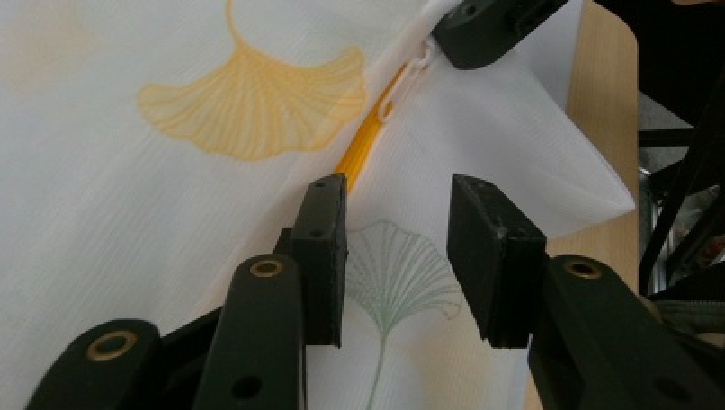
> Along the viewing direction, how far away is the spot at (114, 240)?
116 mm.
> What is the depth value of the spot at (146, 98)?
136 mm.
> how far away is the spot at (398, 214) from the camera in this shot
148 mm.
> distance from camera to the spot at (443, 106)?
158 mm.
> Can you measure the spot at (90, 175) to the spot at (398, 214)?
103 mm.
> Which is closer: the spot at (639, 303), the spot at (90, 175)?
The spot at (639, 303).
